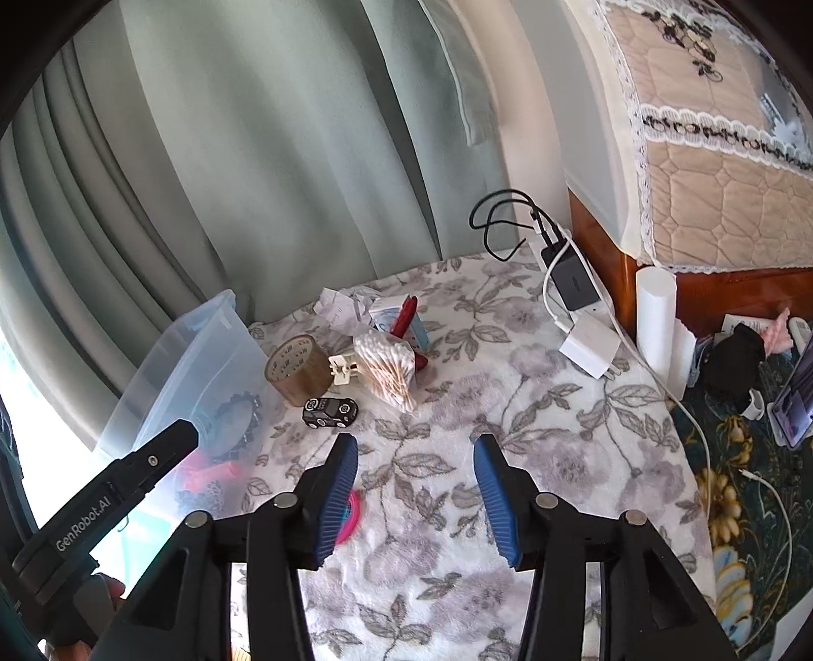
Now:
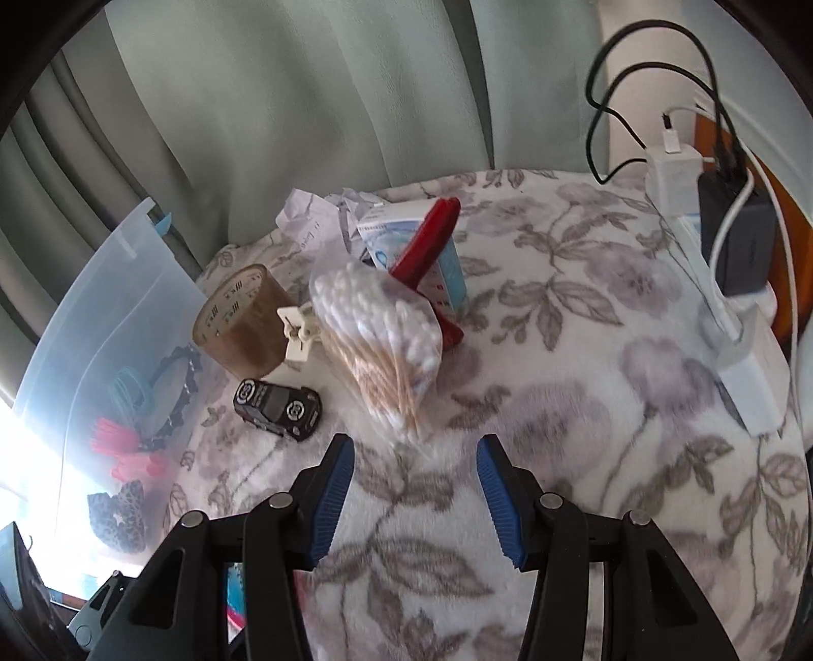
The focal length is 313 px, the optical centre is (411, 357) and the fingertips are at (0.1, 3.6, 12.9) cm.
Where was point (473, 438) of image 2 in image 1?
[437, 405]
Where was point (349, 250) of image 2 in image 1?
[360, 323]
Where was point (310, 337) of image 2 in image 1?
[349, 370]
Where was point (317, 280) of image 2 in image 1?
[356, 339]
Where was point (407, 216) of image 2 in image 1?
[394, 305]
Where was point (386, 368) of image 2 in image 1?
[392, 372]
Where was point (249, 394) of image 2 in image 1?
[314, 405]
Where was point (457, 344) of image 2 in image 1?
[425, 366]
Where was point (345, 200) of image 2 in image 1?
[355, 294]
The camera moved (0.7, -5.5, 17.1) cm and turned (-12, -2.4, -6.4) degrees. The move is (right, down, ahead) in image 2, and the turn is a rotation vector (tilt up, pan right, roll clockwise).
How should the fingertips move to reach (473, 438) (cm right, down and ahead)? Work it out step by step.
Same point in image 1: (437, 405)
Lens distortion: small
With the camera's turn undone = (437, 405) rotated by (12, 2.4, 6.4) degrees = (448, 343)
Disparity in y = 343 - 438 = -95 px
Pixels from centre = 343 - 357 = -14 px
Depth = (focal length × move down - pixels from centre × move ahead) / disparity = (313 × (-5.5) - (-14) × 17.1) / (-95) = (-1721.5 - (-239.4)) / (-95) = -1482.1 / (-95) = 15.6 cm
Right of the camera ≈ 3.2 cm
Down from the camera ≈ 4.2 cm
From the fingertips = (right, down, depth) - fingertips = (3.2, 4.2, 15.6) - (0.1, 3.6, 12.9) = (3.1, 0.6, 2.7) cm
Between the fingers? no
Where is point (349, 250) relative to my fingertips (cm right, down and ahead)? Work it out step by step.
Same point in image 1: (360, 323)
Lens distortion: too large to triangulate
Depth by eye ≈ 23.2 cm
Right of the camera ≈ -4.9 cm
Down from the camera ≈ -8.4 cm
From the fingertips = (right, down, depth) - fingertips = (-4.9, -8.4, 23.2) - (0.1, 3.6, 12.9) = (-5.0, -12.0, 10.3) cm
Between the fingers? no
